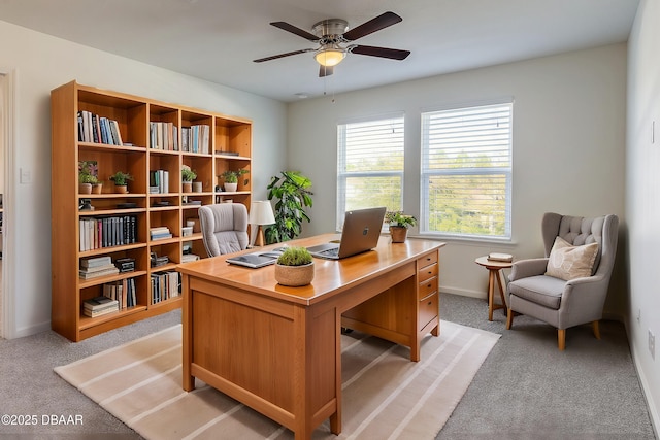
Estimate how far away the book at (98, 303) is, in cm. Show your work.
Endpoints: (83, 305), (117, 301)
True span: about 29.6 cm
Span in the image = sqrt((117 - 83)^2 + (305 - 301)^2) = 34 px
Focal length: about 380 px
Distance = focal length * true span / span in the image = 380 * 29.6 / 34 = 330.8 cm
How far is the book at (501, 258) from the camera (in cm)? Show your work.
Endpoints: (487, 256), (513, 258)
True span: about 24.9 cm
Span in the image = sqrt((513 - 487)^2 + (258 - 256)^2) = 26 px
Distance = focal length * true span / span in the image = 380 * 24.9 / 26 = 363.9 cm
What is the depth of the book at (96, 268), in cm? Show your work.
Endpoints: (80, 270), (116, 268)
True span: about 30.5 cm
Span in the image = sqrt((116 - 80)^2 + (270 - 268)^2) = 36 px
Distance = focal length * true span / span in the image = 380 * 30.5 / 36 = 321.9 cm
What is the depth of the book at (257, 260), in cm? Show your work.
Endpoints: (227, 262), (281, 252)
True span: about 33.8 cm
Span in the image = sqrt((281 - 227)^2 + (262 - 252)^2) = 55 px
Distance = focal length * true span / span in the image = 380 * 33.8 / 55 = 233.5 cm
